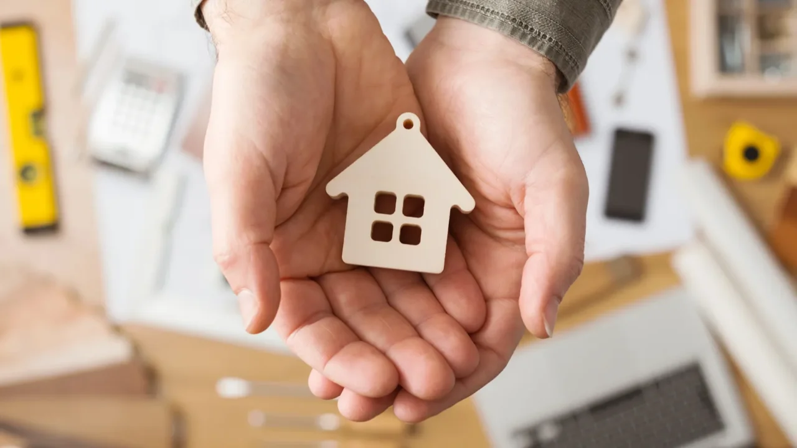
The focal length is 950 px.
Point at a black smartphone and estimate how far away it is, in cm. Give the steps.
Pixel: (629, 175)
Opposite edges: (625, 220), (634, 130)
Size in the image = √((634 − 625)² + (220 − 130)²) = 90 px
Physical size ≈ 12.1 cm
Depth = focal length × physical size ÷ size in the image = 950 × 12.1 ÷ 90 = 127.7 cm
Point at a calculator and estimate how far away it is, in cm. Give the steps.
Pixel: (136, 116)
Opposite edges: (113, 165), (158, 65)
Size in the image = √((158 − 113)² + (165 − 65)²) = 110 px
Physical size ≈ 15.0 cm
Depth = focal length × physical size ÷ size in the image = 950 × 15.0 ÷ 110 = 129.5 cm
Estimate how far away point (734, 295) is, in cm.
120.7
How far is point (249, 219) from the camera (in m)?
0.811
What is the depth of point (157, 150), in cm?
128.6
